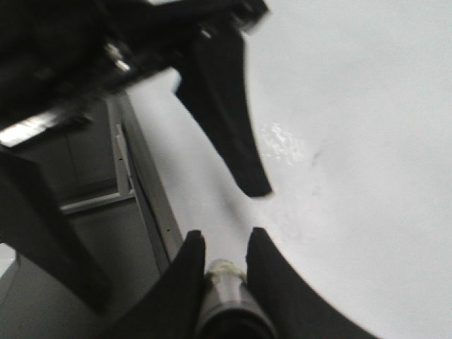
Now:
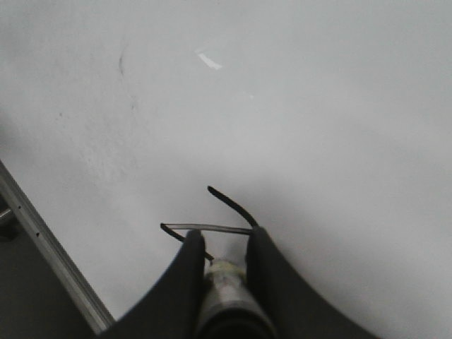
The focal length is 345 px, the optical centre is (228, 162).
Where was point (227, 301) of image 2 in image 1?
on the gripper
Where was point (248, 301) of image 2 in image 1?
on the gripper
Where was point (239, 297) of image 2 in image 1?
on the gripper
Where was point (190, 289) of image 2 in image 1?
on the gripper
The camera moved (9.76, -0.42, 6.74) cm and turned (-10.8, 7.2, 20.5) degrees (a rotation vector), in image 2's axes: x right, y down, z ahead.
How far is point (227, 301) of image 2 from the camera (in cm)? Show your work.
In image 1: it moves with the camera, so can't triangulate
Depth: about 6.3 cm
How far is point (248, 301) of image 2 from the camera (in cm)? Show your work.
In image 1: it moves with the camera, so can't triangulate
Depth: about 7.0 cm
